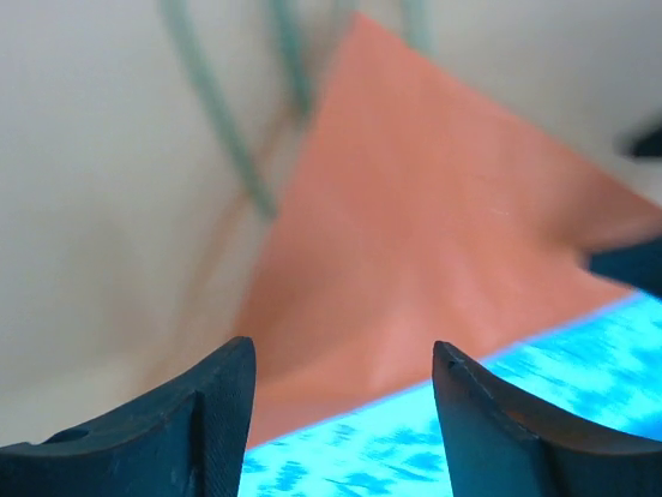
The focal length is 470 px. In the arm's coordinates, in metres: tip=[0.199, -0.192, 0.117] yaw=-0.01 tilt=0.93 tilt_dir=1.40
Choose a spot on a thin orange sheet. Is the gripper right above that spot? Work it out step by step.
Thin orange sheet: at (437, 221)
Where the gripper would land: (302, 331)
Gap right in the image ≈ 0.076 m
Gap up in the image ≈ 0.063 m
Image right, in the arm's axes = (cos(yaw), sin(yaw)) = (cos(-0.01), sin(-0.01)) = (1.000, -0.010)
Image up, in the arm's axes = (-sin(yaw), cos(yaw)) = (0.010, 1.000)
Move = gap right · image right + gap up · image up = 0.076 · (1.000, -0.010) + 0.063 · (0.010, 1.000) = (0.077, 0.062) m
Target = tip + move = (0.199, -0.192) + (0.077, 0.062) = (0.276, -0.130) m
Length of the move = √(0.077² + 0.062²) = 0.099 m
Lined up (within 0.02 m)? 0.099 ≥ 0.02, so no
